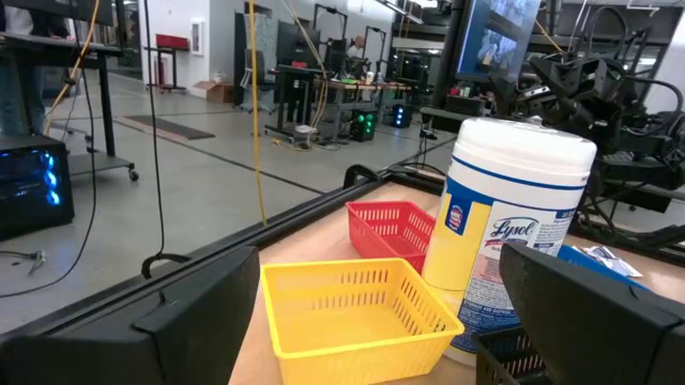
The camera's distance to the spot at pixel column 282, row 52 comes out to 145.9 in.
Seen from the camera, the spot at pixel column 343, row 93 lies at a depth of 146.7 in.
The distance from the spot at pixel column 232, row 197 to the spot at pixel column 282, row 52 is 85.2 in.
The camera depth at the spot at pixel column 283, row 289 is 12.9 in.
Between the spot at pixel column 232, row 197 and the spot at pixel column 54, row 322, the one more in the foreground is the spot at pixel column 54, row 322.
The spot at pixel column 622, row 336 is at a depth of 2.5 in.
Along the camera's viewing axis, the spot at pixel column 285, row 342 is 12.2 in out.
